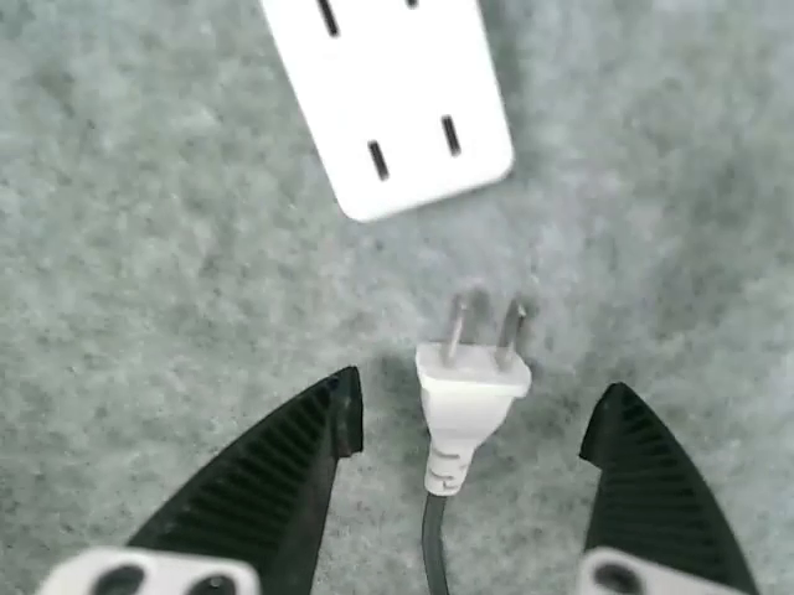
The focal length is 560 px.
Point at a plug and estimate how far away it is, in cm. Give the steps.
Position in the image: (473, 383)
Edge pixels: (422, 399), (527, 391)
Span in the image = √((527 − 422)² + (399 − 391)²) = 105 px
True span ≈ 2.2 cm
Distance = focal length × true span / span in the image = 560 × 2.2 / 105 = 11.7 cm
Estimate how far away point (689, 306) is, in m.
0.12
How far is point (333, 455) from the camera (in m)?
0.11
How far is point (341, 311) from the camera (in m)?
0.12
